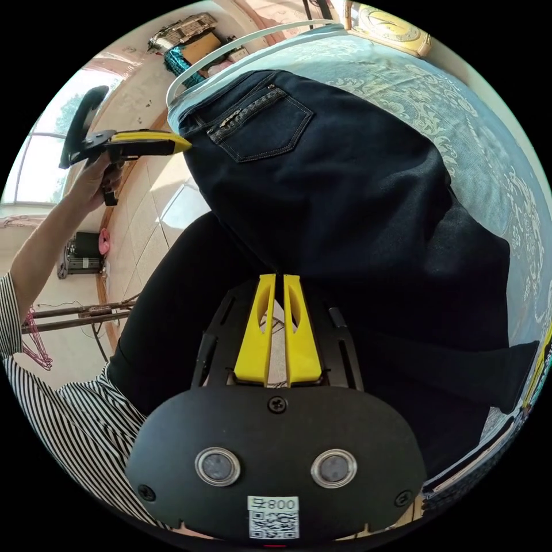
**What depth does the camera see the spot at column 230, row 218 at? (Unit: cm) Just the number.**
14.0

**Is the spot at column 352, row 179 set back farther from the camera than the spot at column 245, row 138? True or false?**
False.

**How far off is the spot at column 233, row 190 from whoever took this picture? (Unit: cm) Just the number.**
12.9

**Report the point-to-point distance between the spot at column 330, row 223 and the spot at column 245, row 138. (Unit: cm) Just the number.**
12.1

